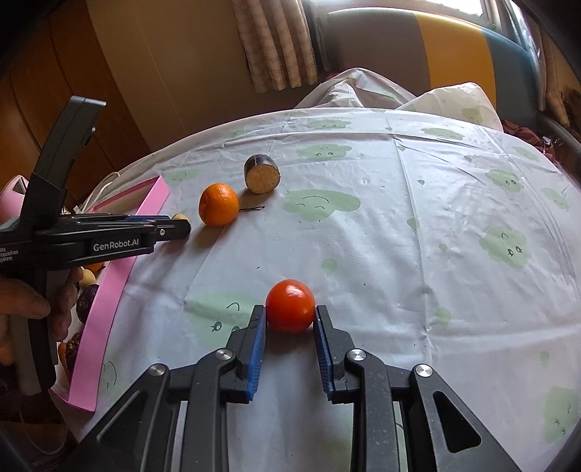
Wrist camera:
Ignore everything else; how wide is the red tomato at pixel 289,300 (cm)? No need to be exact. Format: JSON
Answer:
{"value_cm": 3}
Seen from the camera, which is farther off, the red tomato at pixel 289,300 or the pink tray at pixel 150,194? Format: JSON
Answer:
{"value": "pink tray"}
